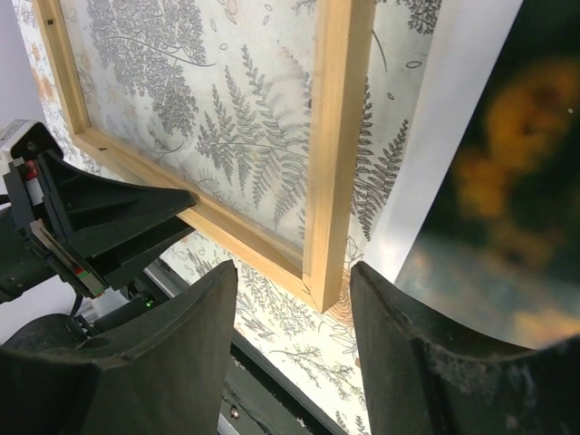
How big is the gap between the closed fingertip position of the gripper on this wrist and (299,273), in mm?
72

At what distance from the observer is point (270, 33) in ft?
0.599

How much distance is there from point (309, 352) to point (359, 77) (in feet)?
0.600

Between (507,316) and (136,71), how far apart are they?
27.8cm

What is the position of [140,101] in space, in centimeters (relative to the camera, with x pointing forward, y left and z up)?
(29.9, 11.4, 8.8)

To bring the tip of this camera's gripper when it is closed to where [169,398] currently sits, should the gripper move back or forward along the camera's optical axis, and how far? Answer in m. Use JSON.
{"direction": "back", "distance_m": 0.078}

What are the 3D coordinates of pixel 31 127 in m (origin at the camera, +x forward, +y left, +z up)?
(0.327, 0.216, 0.075)

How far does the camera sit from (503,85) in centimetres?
12.0

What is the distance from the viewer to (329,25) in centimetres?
14.6

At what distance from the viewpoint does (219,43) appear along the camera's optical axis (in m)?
0.210

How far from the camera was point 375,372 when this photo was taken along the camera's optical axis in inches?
3.98

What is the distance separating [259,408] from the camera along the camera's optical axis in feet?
1.159

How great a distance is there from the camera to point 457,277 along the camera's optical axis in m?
0.157

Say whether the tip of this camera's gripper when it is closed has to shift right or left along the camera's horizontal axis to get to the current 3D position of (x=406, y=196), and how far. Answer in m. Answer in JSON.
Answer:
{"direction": "right", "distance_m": 0.047}

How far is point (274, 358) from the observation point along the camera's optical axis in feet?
0.984

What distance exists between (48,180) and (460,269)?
9.99 inches

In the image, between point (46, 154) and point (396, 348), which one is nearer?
point (396, 348)

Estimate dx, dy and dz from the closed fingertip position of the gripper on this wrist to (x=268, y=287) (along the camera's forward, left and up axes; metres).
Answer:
(0.118, 0.015, -0.028)

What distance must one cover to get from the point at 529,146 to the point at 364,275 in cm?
6.6

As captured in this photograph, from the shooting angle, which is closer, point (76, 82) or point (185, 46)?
point (185, 46)

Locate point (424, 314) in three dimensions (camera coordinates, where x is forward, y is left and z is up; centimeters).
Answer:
(9.2, -3.2, -2.3)

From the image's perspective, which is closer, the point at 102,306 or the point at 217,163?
the point at 217,163

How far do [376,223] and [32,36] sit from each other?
439mm

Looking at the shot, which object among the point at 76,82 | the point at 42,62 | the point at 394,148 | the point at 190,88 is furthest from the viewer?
the point at 42,62

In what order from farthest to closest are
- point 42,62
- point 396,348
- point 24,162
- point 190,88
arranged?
point 42,62, point 24,162, point 190,88, point 396,348

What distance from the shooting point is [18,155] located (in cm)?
30.3
